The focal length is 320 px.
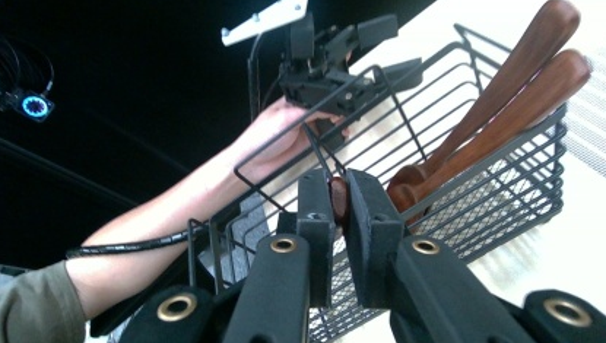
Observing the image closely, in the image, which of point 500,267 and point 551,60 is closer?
point 551,60

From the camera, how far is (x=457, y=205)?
26.4 centimetres

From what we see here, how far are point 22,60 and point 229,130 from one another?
0.648 meters

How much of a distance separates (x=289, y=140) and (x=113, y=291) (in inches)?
10.18

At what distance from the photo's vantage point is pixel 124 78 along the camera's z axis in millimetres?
1014

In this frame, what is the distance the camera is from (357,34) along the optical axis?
1.092ft

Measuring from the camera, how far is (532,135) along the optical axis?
137 mm

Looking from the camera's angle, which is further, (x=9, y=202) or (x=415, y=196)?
(x=9, y=202)

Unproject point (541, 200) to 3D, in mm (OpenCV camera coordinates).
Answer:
(167, 21, 221)

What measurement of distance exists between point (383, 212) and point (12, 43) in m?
1.188

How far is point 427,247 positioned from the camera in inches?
2.74

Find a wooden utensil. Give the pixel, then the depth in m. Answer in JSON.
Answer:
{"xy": [338, 199], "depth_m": 0.102}

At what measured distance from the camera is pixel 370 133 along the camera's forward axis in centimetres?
36.5

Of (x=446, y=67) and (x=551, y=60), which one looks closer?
(x=551, y=60)

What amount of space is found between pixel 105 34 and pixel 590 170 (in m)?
1.103

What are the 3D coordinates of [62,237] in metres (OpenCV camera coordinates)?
(-0.770, 0.210, 1.008)

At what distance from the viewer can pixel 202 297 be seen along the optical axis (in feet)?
0.190

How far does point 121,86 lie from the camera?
1.033 meters
